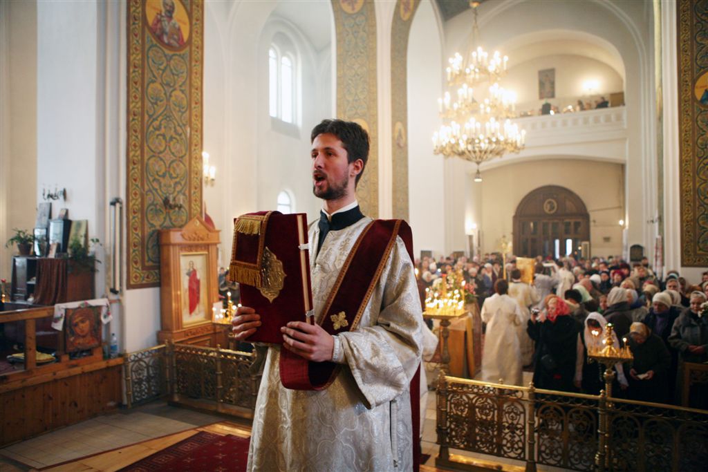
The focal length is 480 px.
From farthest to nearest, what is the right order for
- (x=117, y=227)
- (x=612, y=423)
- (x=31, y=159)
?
1. (x=31, y=159)
2. (x=117, y=227)
3. (x=612, y=423)

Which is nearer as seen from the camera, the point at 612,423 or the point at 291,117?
the point at 612,423

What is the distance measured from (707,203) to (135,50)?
27.9 ft

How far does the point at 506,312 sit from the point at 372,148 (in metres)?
4.52

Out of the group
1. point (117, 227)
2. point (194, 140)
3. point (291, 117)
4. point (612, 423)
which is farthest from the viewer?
point (291, 117)

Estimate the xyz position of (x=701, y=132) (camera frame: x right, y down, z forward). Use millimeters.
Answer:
(5371, -1603, 7344)

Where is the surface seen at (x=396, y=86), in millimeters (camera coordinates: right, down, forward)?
(905, -3178, 10109)

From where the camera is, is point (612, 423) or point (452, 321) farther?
point (452, 321)

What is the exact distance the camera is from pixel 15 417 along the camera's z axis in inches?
191

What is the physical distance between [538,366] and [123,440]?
4.53 m

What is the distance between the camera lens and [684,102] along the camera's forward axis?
7488 millimetres

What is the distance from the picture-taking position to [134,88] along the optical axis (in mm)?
6109

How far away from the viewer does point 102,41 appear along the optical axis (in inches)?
235

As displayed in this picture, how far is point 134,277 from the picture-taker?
6.09 meters

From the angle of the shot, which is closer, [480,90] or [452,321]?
[452,321]

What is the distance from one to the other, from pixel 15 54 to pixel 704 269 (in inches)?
515

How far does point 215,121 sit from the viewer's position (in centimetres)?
1227

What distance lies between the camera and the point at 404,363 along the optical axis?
1.73m

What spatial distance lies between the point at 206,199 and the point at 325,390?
10.9m

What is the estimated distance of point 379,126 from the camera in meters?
9.63

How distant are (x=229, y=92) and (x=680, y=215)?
10.5 metres

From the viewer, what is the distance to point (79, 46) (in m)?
6.11

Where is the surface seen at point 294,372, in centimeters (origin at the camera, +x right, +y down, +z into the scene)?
(-20, 46, 159)
